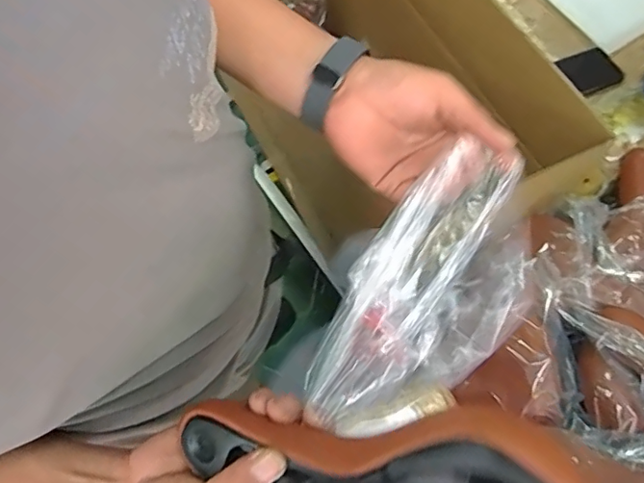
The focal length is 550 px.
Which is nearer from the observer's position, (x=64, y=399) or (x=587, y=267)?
(x=64, y=399)

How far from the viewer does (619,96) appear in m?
0.90

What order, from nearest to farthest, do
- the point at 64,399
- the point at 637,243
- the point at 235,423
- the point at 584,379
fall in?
the point at 64,399
the point at 235,423
the point at 584,379
the point at 637,243

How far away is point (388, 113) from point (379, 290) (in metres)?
0.13

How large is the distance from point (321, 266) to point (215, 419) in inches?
32.95

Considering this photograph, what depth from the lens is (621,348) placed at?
63.8 cm

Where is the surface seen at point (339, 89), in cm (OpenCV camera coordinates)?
(1.3, -10.9, 39.4)

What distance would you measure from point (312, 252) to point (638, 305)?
0.66m

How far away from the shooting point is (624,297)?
676 millimetres

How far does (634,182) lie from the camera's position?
2.651 feet

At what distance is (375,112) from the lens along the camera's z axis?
1.289 feet

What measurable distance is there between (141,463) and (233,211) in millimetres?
181

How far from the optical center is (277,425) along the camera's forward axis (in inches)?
13.74

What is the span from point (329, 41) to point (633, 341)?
492 millimetres

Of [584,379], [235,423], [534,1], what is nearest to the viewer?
[235,423]

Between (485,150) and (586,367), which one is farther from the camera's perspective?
(586,367)

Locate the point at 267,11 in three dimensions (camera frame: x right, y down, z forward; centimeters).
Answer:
(-4.2, -17.8, 42.2)

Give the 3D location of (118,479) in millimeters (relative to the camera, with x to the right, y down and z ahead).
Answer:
(-137, 160, 369)

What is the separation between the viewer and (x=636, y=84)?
2.930 ft

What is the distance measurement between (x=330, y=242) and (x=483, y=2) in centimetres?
48.5

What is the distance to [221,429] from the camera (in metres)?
0.35

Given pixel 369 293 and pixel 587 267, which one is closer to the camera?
pixel 369 293

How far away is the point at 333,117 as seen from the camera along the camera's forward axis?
1.312 feet
